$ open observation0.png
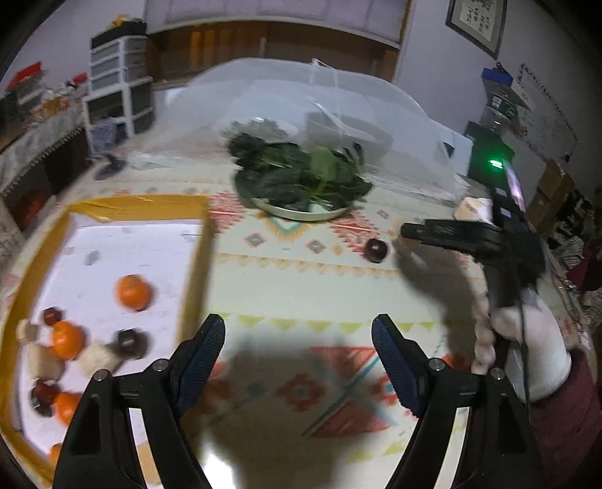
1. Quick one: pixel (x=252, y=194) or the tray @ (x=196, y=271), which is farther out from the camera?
I think pixel (x=252, y=194).
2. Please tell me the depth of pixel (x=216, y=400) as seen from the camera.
Maybe 144 millimetres.
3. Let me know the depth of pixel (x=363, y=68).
1048 millimetres from the camera.
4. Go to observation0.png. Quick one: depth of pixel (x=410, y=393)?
I'd say 65 millimetres.
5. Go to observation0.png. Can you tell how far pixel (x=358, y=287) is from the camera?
Roughly 241 millimetres.
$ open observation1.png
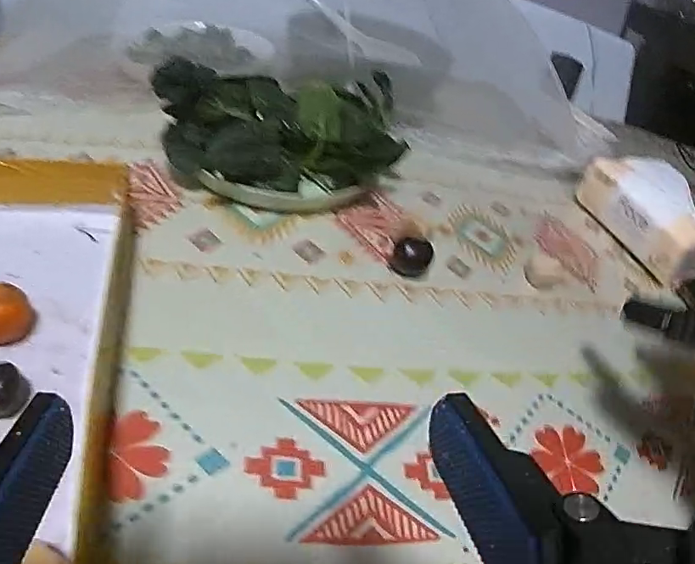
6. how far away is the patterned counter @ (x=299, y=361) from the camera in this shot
The patterned counter @ (x=299, y=361) sits about 288 millimetres away.
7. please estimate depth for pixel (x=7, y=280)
Close to 268 millimetres.
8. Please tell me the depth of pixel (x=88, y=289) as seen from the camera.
I'd estimate 281 millimetres.
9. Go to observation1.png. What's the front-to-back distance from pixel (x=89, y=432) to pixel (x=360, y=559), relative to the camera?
Approximately 28 millimetres.
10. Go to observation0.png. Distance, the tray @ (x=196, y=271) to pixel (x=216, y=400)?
It comes to 107 millimetres.
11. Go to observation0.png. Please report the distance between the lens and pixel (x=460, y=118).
1119 millimetres, roughly.
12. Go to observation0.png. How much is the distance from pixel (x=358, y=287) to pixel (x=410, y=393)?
Estimated: 177 millimetres.
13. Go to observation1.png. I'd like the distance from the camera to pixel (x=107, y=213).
Maybe 331 millimetres.
